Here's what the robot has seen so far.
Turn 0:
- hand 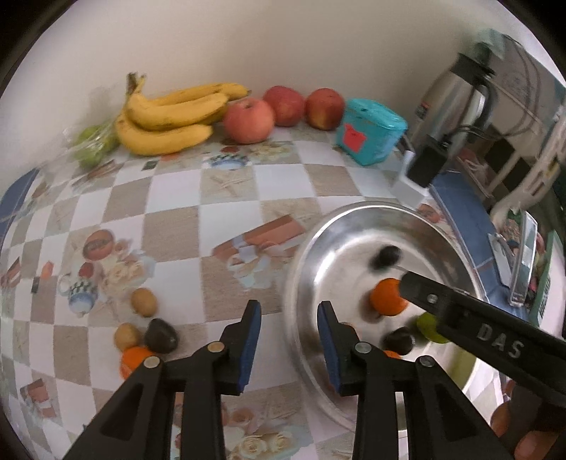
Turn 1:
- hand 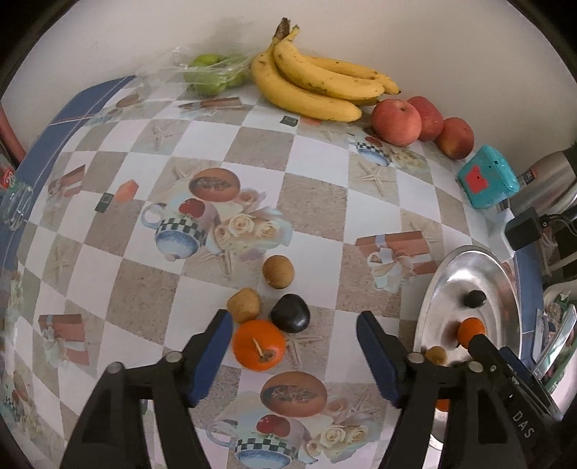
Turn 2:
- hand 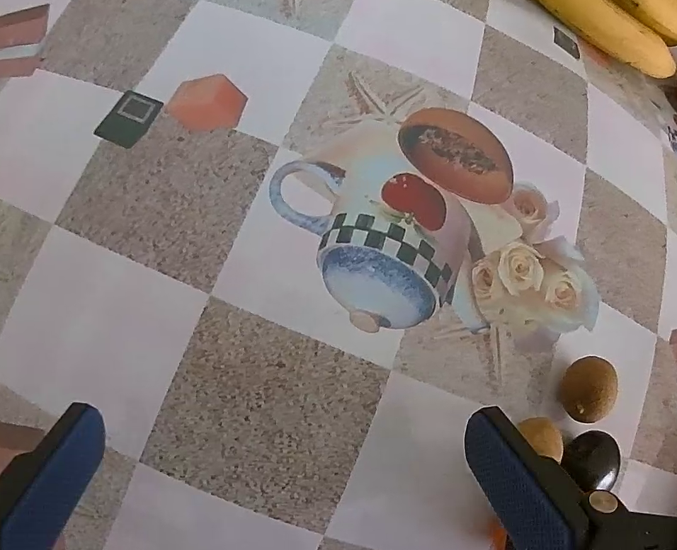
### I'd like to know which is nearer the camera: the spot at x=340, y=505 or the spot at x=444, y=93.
the spot at x=340, y=505

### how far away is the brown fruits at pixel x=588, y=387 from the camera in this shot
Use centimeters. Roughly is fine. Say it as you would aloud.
fourteen centimetres

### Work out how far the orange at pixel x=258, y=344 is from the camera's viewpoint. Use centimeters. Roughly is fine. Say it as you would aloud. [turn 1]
twelve centimetres

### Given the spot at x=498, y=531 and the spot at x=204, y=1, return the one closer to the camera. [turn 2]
the spot at x=498, y=531

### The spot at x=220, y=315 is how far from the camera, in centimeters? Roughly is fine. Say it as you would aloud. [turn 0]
seventeen centimetres

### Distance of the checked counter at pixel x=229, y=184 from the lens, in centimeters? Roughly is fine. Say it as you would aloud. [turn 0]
twenty-four centimetres

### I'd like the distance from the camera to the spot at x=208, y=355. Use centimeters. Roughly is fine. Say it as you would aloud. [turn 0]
seven centimetres

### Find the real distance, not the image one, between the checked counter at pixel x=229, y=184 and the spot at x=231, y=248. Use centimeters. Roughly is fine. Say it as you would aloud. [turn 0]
eight centimetres

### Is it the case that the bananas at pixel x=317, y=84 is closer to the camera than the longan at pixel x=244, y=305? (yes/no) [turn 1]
no

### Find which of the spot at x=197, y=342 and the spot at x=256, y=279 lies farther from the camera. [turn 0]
the spot at x=256, y=279

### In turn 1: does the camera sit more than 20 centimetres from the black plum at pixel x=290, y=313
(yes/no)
no

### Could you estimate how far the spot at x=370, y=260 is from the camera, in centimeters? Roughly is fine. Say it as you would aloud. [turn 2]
fifteen centimetres

